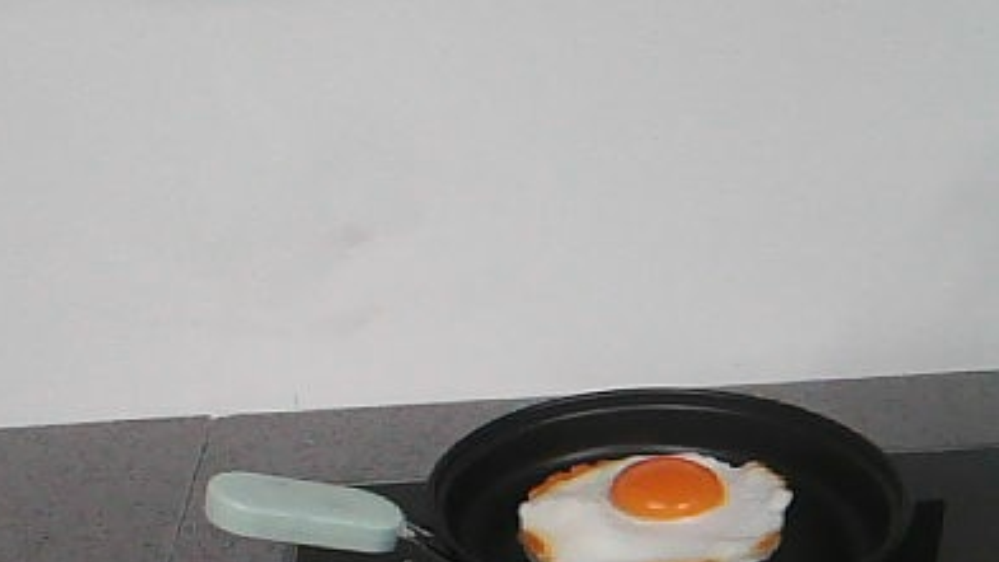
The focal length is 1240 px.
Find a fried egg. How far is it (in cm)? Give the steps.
Position in the image: (672, 522)
Edges: (519, 522), (781, 522)
Size in the image = 781 - 519 = 262 px
Actual size ≈ 9.2 cm
Depth = focal length * actual size / size in the image = 1240 * 9.2 / 262 = 43.5 cm
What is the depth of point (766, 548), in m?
0.43
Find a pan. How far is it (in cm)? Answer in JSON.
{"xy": [852, 509], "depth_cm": 45.2}
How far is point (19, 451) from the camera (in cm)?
70.3
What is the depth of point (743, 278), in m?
0.70
